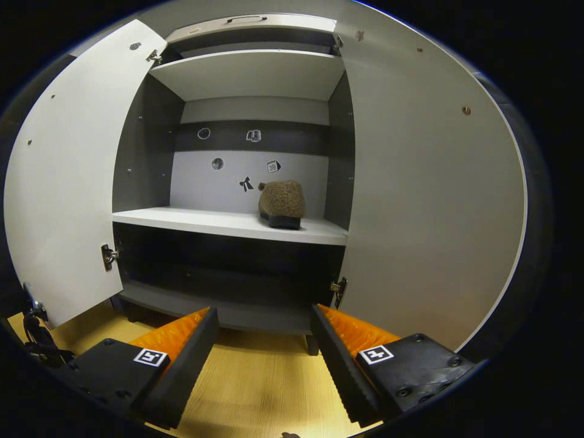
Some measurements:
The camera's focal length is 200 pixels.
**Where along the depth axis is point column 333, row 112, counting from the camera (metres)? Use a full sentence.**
The camera sees point column 333, row 112 at a depth of 0.489 m.

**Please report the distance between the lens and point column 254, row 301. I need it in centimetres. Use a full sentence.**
In camera coordinates, point column 254, row 301 has a depth of 37.7 cm.

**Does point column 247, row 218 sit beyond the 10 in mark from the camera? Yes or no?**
Yes.

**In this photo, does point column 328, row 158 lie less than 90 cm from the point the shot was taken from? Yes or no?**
Yes.

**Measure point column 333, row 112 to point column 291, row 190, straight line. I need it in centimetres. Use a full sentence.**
The vector from point column 333, row 112 to point column 291, row 190 has a length of 37.7 cm.

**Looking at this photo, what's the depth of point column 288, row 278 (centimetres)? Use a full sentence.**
In this image, the depth of point column 288, row 278 is roughly 52.2 cm.

